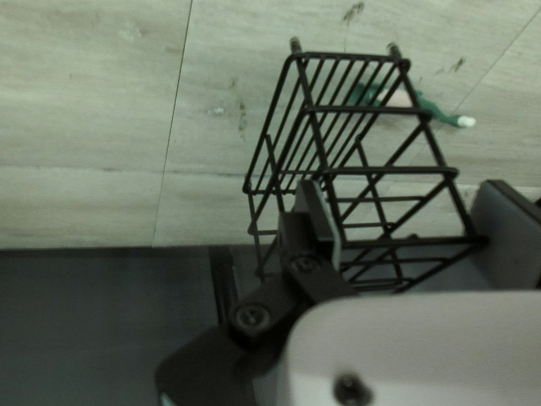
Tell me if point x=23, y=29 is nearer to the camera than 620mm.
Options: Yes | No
Yes
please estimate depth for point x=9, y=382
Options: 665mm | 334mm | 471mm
471mm
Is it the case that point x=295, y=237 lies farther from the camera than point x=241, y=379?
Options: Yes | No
Yes
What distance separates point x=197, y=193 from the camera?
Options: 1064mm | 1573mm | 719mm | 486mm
486mm
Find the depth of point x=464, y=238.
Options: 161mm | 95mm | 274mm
161mm
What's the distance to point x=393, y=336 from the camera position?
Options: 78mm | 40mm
78mm
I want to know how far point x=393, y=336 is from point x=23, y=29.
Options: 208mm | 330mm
330mm
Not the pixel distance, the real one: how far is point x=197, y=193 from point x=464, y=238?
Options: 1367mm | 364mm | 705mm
364mm
